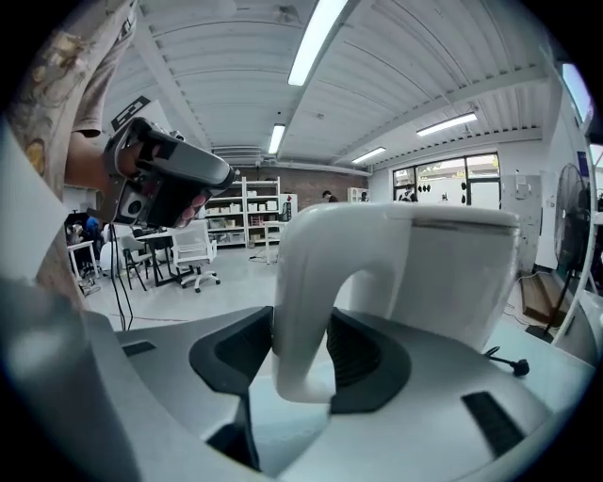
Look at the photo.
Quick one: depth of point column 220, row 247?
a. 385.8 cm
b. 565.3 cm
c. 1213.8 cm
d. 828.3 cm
a.

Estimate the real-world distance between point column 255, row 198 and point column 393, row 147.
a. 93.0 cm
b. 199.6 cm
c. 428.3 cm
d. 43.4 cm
c.

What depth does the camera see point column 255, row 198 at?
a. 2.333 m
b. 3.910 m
b.

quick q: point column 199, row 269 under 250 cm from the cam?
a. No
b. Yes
b.

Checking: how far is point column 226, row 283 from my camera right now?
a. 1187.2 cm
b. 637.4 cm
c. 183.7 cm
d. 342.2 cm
c.

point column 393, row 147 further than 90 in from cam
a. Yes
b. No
a.

